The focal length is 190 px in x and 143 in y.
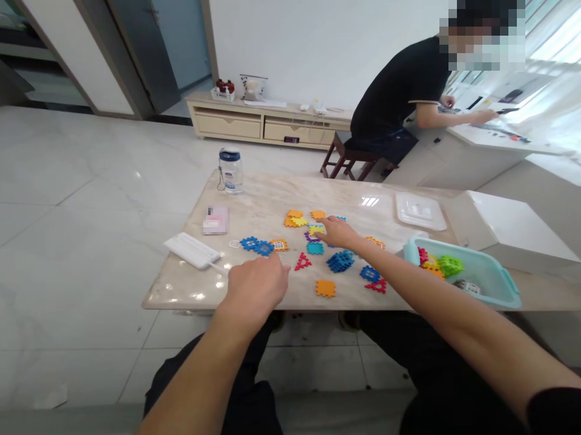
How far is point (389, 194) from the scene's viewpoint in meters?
0.89

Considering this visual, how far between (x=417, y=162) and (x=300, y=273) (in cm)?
115.1

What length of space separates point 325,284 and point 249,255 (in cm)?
23.2

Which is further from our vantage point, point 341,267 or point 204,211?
point 204,211

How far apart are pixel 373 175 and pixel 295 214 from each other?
1425 mm

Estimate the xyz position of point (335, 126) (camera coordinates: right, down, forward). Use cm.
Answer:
(42.9, -115.3, 180.3)

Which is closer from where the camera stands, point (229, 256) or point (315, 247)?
point (229, 256)

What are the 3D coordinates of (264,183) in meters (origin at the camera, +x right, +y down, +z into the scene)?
(-0.112, -0.194, 0.817)

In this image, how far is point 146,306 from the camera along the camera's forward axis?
43.1cm

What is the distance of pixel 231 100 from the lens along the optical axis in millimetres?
1513

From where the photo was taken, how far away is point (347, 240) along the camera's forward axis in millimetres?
458

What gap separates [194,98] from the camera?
145.5 cm

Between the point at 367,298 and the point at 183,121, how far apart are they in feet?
9.73

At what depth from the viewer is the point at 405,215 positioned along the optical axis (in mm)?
792

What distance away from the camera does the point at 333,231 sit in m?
0.50

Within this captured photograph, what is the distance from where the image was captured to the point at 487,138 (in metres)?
0.93

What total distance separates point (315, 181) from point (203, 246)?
1.967 feet

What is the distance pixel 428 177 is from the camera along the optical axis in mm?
1067

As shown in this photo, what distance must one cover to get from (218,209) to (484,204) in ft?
3.17

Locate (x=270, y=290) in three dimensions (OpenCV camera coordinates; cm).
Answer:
(-2.7, 12.8, 25.5)
